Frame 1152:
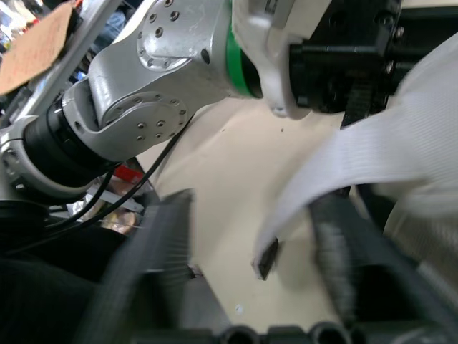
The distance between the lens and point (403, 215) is 10.8 cm.
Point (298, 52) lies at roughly 10.8 cm from the camera.
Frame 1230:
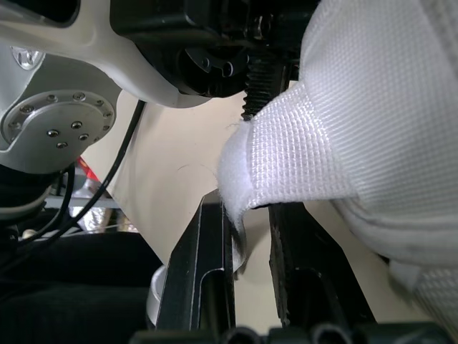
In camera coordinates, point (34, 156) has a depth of 14.4 cm.
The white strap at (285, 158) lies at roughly 5.5 cm from the camera.
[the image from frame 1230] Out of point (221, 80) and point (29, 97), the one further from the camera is point (29, 97).
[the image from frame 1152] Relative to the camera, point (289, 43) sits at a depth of 10.5 cm.
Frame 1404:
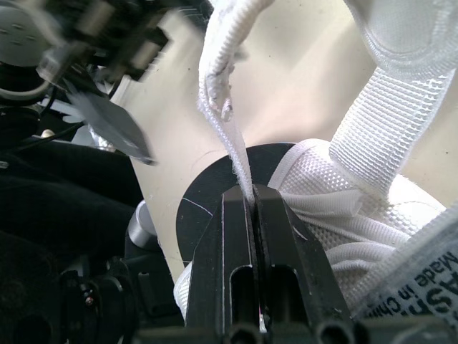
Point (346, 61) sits 14.2 cm from the camera.
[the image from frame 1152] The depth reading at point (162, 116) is 16.8 cm.
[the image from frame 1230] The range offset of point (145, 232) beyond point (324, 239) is 14.7 cm.
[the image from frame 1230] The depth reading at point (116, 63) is 7.5 cm.
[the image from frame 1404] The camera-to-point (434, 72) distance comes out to 8.6 cm.
